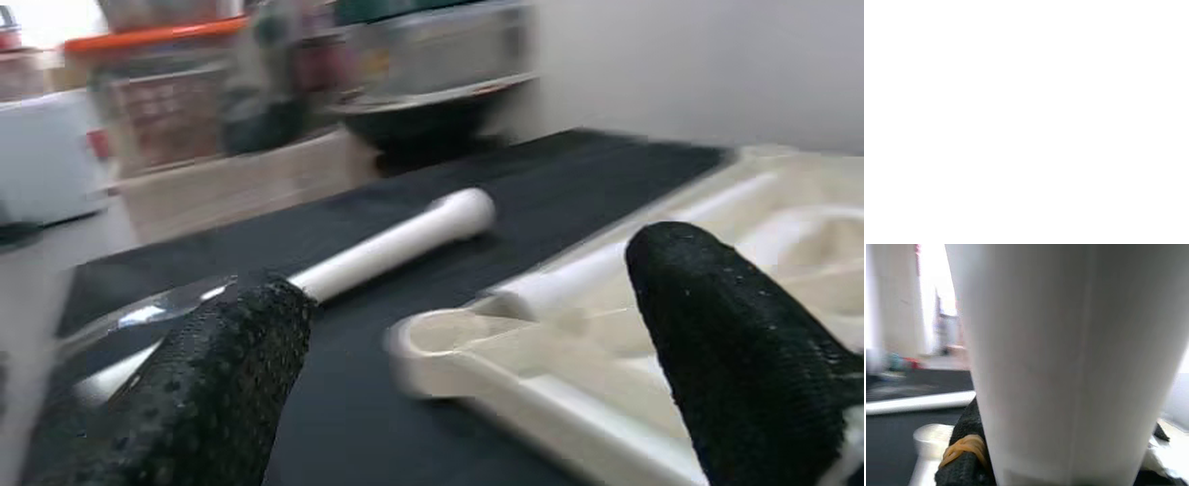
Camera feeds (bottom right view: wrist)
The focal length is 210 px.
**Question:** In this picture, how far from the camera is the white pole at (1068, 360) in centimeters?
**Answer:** approximately 4 cm

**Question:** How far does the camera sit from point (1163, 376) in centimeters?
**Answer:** approximately 5 cm

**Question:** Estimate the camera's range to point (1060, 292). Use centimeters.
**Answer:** approximately 4 cm

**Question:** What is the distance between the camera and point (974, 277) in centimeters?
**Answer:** approximately 4 cm

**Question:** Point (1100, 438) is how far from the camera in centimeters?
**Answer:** approximately 5 cm

